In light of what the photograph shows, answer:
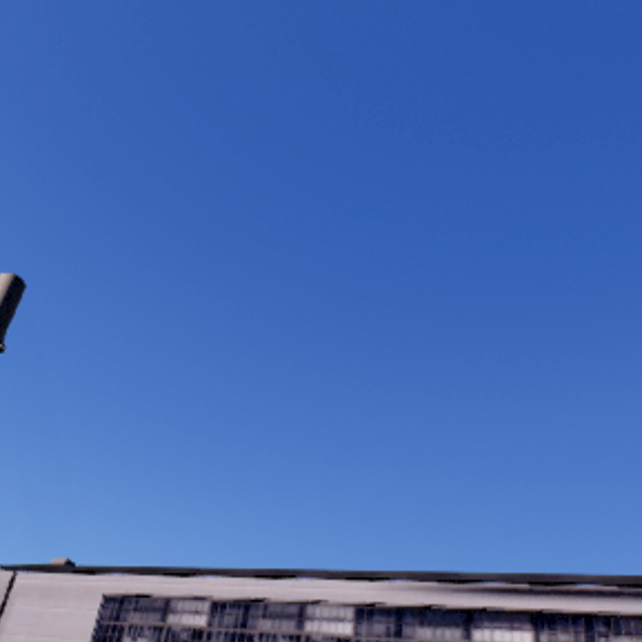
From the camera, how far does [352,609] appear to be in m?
16.9

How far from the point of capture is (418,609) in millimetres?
16437

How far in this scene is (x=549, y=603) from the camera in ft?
51.2

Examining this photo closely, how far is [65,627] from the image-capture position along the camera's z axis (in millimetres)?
18724

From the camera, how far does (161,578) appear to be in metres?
18.8

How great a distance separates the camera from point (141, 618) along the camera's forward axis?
18.4 meters

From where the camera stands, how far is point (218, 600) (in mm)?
18032
